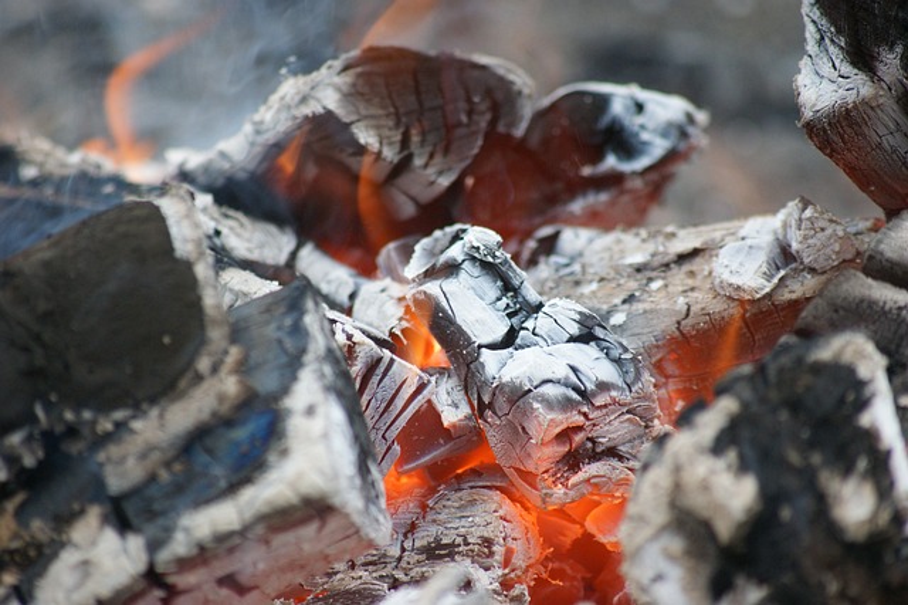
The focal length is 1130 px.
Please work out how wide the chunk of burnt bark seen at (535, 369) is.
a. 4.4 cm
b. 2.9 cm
a
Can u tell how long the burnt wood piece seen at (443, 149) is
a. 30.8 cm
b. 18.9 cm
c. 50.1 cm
b
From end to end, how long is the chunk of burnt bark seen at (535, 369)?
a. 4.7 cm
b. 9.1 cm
b
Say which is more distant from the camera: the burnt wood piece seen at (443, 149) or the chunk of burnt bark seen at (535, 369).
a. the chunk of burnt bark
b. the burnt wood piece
b
